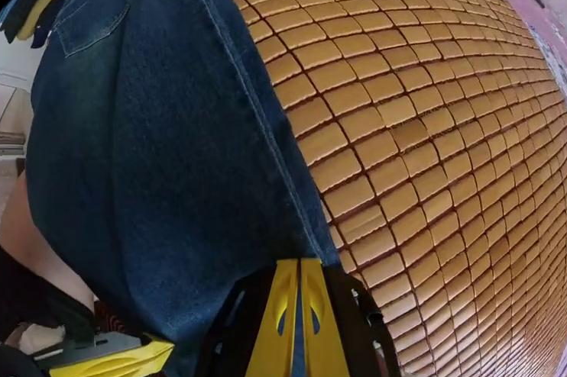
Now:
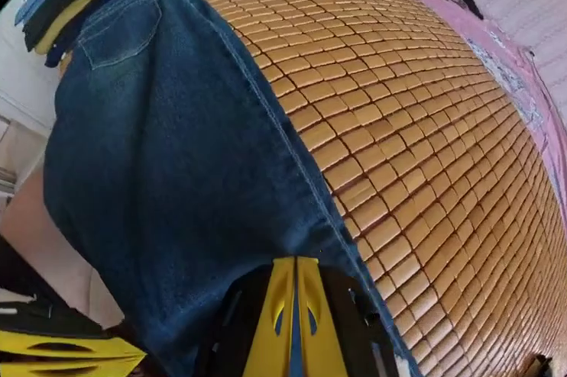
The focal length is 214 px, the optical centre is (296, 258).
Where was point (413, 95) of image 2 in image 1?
[461, 88]
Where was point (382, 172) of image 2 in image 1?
[400, 195]
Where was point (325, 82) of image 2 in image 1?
[345, 60]
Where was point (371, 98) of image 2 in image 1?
[405, 87]
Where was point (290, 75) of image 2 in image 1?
[296, 50]
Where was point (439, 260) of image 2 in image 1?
[440, 298]
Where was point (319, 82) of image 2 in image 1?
[335, 60]
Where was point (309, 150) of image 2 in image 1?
[311, 164]
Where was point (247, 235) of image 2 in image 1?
[233, 263]
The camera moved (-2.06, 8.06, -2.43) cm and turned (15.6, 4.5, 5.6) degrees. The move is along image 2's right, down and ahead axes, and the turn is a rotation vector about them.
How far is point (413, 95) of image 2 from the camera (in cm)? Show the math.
In image 1: (461, 88)
Lens distortion: too large to triangulate
Depth by eye ~ 22.9 cm
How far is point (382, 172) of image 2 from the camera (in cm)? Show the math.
In image 1: (400, 195)
Lens distortion: too large to triangulate
Depth by eye ~ 21.4 cm
